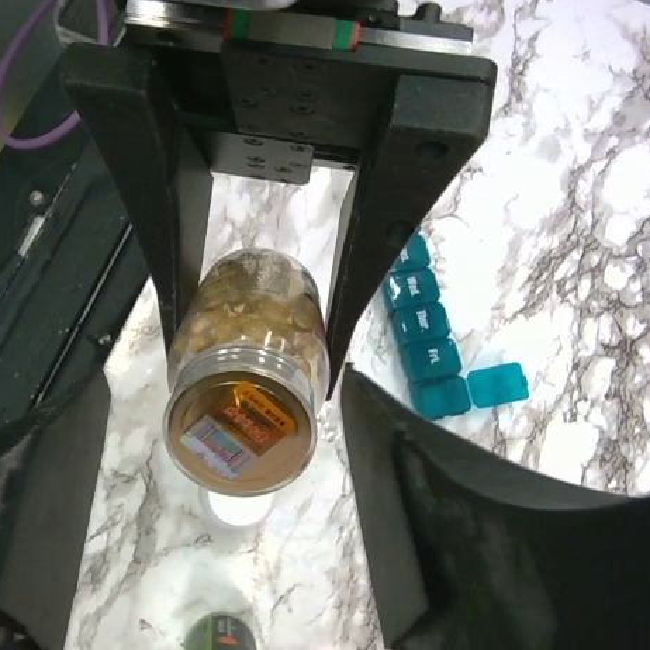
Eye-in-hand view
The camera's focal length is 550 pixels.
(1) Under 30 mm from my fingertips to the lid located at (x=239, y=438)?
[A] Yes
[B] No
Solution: A
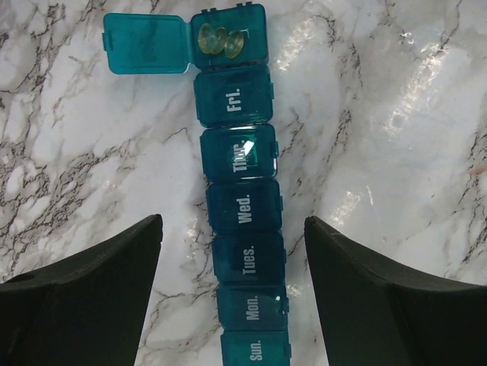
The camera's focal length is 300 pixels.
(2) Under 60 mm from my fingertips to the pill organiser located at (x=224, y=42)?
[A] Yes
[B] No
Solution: B
